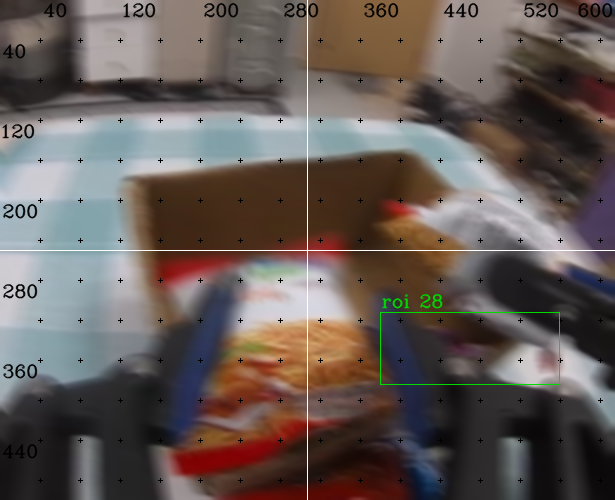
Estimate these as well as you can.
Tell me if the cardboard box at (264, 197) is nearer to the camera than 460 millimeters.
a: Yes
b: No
a
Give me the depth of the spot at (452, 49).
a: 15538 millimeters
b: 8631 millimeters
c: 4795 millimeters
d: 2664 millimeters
d
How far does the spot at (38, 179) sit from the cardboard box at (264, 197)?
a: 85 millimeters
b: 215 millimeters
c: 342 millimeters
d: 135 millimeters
c
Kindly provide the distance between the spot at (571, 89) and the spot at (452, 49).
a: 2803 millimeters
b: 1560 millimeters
b
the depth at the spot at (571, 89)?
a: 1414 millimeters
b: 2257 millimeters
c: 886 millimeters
a
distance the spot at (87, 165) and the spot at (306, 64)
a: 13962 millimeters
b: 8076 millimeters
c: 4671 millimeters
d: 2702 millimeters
d
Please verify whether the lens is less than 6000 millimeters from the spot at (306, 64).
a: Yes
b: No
a
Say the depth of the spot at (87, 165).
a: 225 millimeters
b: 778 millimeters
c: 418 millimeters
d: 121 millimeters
c
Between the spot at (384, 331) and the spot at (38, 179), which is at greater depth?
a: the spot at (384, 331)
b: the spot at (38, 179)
b
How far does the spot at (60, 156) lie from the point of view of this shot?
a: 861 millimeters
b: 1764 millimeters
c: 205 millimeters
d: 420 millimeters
d
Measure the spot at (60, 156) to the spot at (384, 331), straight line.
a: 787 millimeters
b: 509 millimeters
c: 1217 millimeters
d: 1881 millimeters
b
